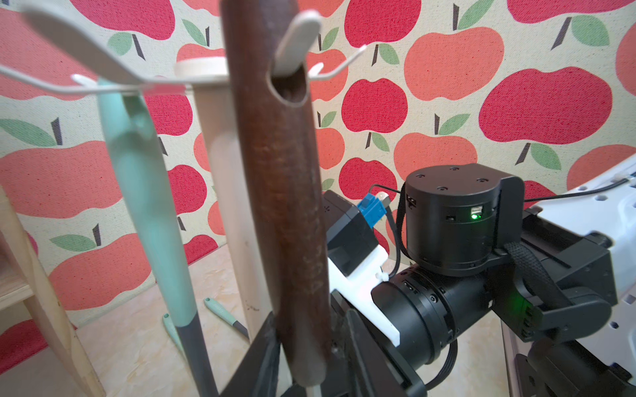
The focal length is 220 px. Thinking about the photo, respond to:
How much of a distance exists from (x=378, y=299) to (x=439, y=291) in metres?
0.044

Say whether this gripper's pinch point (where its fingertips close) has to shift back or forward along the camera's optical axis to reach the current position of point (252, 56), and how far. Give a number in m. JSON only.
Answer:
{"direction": "back", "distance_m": 0.049}

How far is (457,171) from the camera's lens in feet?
0.532

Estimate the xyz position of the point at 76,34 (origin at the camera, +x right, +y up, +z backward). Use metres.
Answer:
(-0.043, 0.027, -0.040)

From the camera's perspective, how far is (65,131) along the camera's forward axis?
0.411 metres

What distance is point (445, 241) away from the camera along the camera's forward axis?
5.86 inches

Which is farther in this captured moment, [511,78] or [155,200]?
[511,78]

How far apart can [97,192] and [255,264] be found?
55.8 centimetres

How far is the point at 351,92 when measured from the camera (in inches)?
24.80

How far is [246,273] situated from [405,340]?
0.369ft

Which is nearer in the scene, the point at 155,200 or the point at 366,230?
the point at 155,200

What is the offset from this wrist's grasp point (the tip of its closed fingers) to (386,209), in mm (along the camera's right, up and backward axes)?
(43, 42, -37)

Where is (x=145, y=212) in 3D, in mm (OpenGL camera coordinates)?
(-65, -7, -86)

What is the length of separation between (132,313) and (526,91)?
915 millimetres

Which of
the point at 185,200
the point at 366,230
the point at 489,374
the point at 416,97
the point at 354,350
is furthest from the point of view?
the point at 185,200

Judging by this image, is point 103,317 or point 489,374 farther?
point 103,317

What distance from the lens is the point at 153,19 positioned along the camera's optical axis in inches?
19.48

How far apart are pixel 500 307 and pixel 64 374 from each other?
0.624 metres

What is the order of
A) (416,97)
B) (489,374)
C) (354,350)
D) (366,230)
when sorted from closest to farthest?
(354,350), (366,230), (489,374), (416,97)

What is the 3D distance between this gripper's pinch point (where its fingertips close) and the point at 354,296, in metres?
0.029

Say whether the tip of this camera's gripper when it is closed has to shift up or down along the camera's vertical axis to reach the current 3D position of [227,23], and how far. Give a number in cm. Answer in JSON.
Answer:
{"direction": "up", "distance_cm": 8.3}

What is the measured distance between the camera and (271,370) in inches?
2.85

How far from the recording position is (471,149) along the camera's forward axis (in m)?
0.516

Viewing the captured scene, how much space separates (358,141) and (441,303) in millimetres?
550

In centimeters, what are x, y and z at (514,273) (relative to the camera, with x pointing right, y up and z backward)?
(14.2, -5.2, -15.7)

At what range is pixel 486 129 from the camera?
49.1 centimetres

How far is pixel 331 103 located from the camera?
675 millimetres
